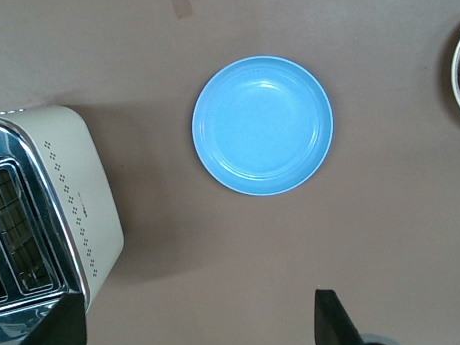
Identify whether the blue plate located at column 262, row 116 is left or right of the gripper in the image.
(A) left
(B) right
(B)

Identify whether the toaster located at column 27, row 164 is left or right of the gripper in the image.
(A) left
(B) right
(A)

would 0.3 metres of forward travel leave the gripper short of the blue plate located at column 262, row 116
(A) No
(B) Yes
(B)

how far do I still have to push forward to be even with the toaster located at column 27, row 164
(A) 0.23 metres
(B) 0.16 metres
(C) 0.33 metres
(A)

Wrist camera view: which way, up or down, to aim the gripper at the toaster located at column 27, row 164?
(A) up
(B) down
(A)

